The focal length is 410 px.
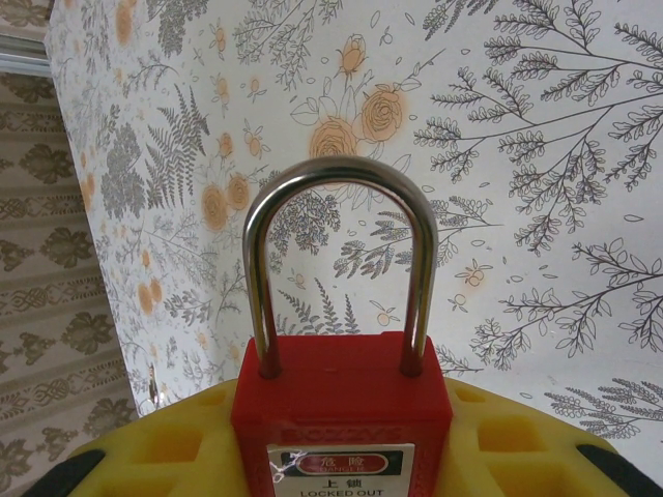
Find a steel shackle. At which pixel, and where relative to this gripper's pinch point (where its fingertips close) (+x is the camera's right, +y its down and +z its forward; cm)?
(340, 176), offset (0.0, -4.7, -3.0)

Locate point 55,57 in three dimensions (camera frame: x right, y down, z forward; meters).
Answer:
(-0.410, -0.280, 0.587)

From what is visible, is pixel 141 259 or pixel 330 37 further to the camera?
pixel 141 259

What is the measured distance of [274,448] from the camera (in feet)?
0.239

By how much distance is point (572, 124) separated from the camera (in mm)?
157

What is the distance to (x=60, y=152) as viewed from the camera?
66.9 centimetres

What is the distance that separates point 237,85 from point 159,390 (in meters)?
0.401

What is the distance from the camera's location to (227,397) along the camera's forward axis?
0.083 metres

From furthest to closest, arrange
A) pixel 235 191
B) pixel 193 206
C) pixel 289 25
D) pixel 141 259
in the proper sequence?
pixel 141 259 → pixel 193 206 → pixel 235 191 → pixel 289 25

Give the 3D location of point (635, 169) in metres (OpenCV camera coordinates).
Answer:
(0.109, -0.029, 0.145)

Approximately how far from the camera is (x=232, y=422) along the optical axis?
7.1cm

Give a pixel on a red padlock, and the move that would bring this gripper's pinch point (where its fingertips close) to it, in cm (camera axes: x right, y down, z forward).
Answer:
[342, 414], offset (0.0, -0.7, -2.4)

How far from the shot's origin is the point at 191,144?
0.359 m

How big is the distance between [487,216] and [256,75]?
0.190 meters

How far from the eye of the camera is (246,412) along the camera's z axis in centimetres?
7.3

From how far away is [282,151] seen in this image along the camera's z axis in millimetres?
277

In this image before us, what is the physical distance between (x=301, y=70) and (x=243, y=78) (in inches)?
2.45

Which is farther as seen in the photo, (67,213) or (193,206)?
(67,213)

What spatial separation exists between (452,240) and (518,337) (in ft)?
0.177
